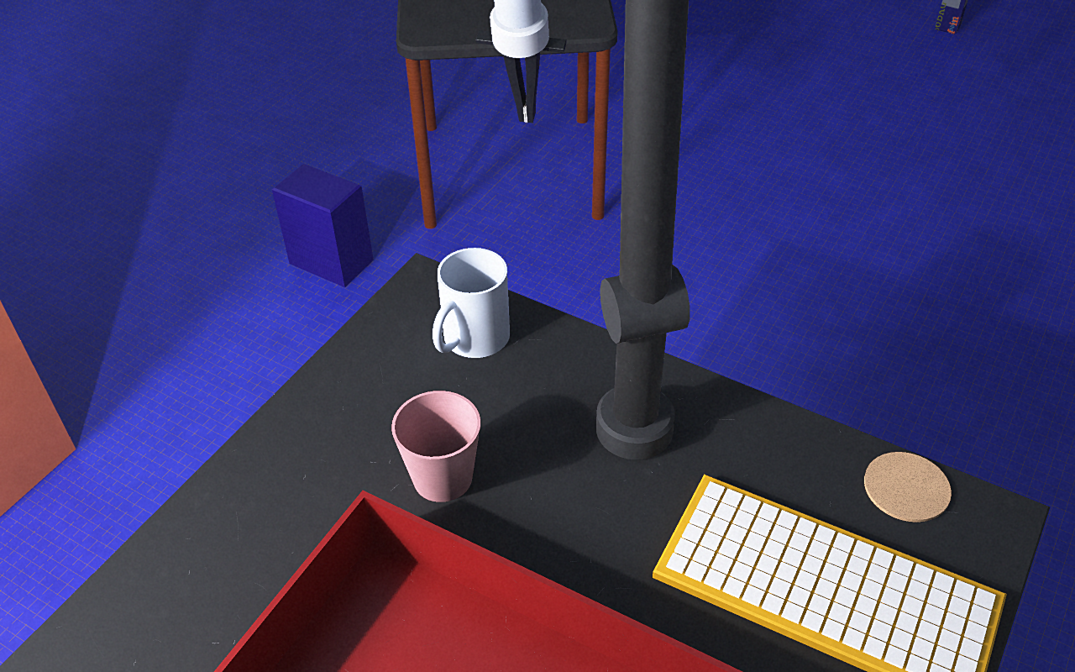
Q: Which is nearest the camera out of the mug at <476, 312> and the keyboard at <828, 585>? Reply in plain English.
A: In this photo, of the mug at <476, 312> and the keyboard at <828, 585>, the one closer to the camera is the keyboard.
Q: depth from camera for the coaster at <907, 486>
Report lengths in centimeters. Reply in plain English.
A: The camera is separated from the coaster at <907, 486> by 110.5 centimeters.
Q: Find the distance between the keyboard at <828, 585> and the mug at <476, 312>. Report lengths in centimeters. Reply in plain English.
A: The keyboard at <828, 585> and the mug at <476, 312> sit about 46.4 centimeters from each other.
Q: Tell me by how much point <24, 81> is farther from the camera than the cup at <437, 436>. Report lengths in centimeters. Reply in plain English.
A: Point <24, 81> is more remote from the camera than the cup at <437, 436> by 176.6 centimeters.
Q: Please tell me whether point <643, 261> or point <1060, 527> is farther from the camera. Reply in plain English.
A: Of point <643, 261> and point <1060, 527>, the camera is farther from point <1060, 527>.
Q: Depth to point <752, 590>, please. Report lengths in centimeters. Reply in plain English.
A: In camera coordinates, point <752, 590> has a depth of 100.9 centimeters.
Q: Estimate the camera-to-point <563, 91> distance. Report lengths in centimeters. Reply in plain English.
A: In this image, the depth of point <563, 91> is roughly 282.2 centimeters.
